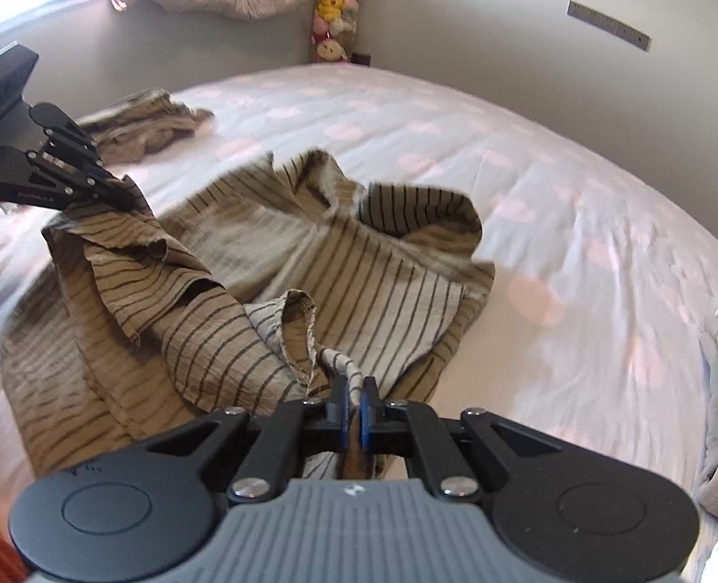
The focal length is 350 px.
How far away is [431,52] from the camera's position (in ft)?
4.804

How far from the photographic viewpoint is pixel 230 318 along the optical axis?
187 mm

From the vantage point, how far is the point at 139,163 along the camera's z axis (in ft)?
1.553

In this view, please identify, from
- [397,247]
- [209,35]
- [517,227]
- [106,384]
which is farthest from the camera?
[209,35]

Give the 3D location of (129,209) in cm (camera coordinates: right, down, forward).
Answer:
(-18.4, -6.9, 24.3)

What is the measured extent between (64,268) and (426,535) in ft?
0.902

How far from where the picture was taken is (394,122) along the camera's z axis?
665 mm

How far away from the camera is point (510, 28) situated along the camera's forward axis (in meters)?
1.156

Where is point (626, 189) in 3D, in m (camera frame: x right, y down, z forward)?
(0.657, -0.262, 0.682)

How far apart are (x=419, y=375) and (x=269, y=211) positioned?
22.4 cm

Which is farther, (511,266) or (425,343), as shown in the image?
(511,266)

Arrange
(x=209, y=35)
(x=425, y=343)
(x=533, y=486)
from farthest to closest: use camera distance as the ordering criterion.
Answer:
(x=209, y=35), (x=425, y=343), (x=533, y=486)

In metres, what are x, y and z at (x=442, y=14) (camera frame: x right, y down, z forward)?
(0.400, -1.336, 1.313)

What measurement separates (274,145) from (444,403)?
1.528ft

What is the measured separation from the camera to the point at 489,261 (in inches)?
12.72

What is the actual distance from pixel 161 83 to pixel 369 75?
3.373 feet

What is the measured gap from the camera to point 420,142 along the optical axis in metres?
0.602

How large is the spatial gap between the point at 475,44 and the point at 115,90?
5.355 feet

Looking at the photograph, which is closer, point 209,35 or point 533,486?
point 533,486

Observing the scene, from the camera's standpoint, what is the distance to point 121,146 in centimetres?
47.0

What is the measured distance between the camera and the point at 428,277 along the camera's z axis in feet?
1.007

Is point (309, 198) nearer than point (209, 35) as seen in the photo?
Yes

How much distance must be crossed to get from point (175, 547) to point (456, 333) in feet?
0.861
